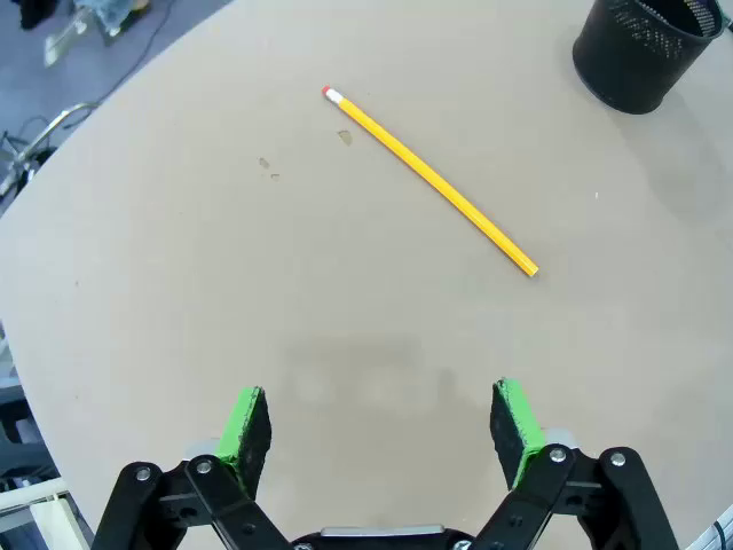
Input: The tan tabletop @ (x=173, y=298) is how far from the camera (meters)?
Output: 0.27
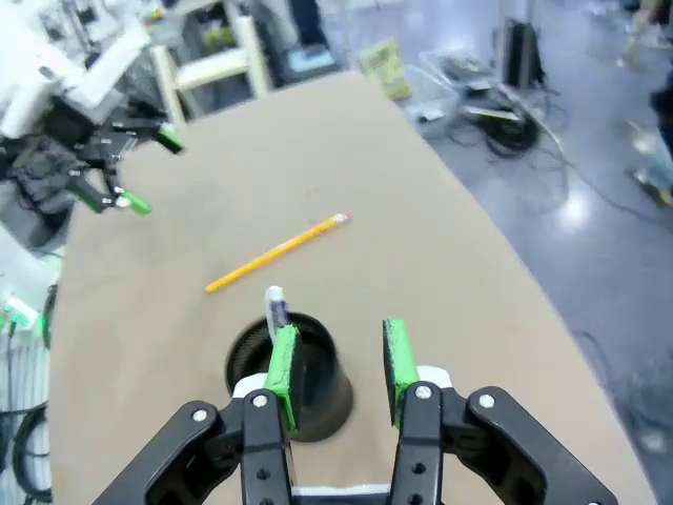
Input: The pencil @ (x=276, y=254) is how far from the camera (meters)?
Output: 0.43
